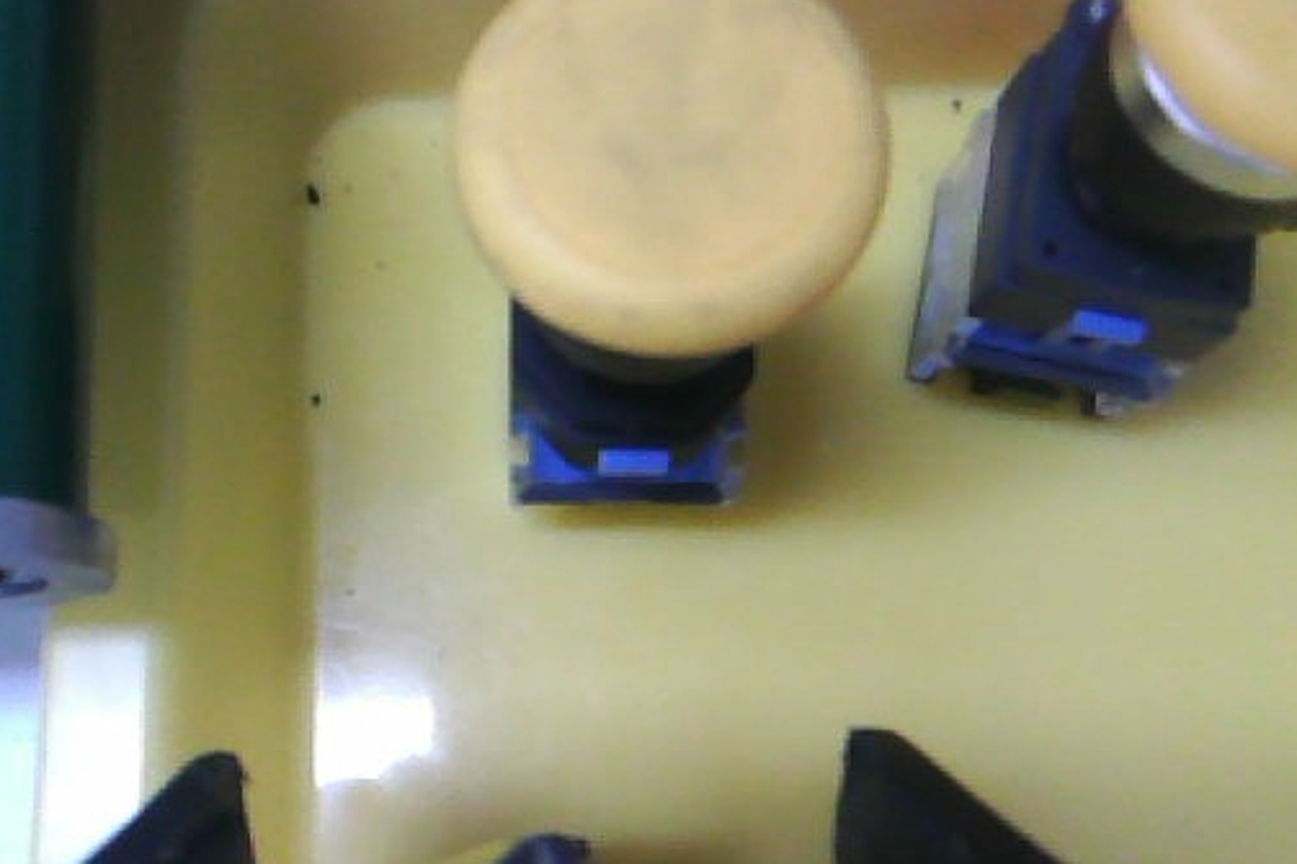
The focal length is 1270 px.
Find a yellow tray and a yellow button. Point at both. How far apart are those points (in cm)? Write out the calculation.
Yellow tray: pixel (1107, 615), depth ≈ 17.7 cm
Yellow button: pixel (674, 130), depth ≈ 10.8 cm
Difference across the image ≈ 8.3 cm
Depth difference = 17.7 - 10.8 = 6.9 cm
Total distance = √(difference across the image² + depth difference²) = √(8.3² + 6.9²) = 10.8 cm
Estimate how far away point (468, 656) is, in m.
0.174
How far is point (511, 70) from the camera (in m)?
0.110
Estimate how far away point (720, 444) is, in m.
0.155
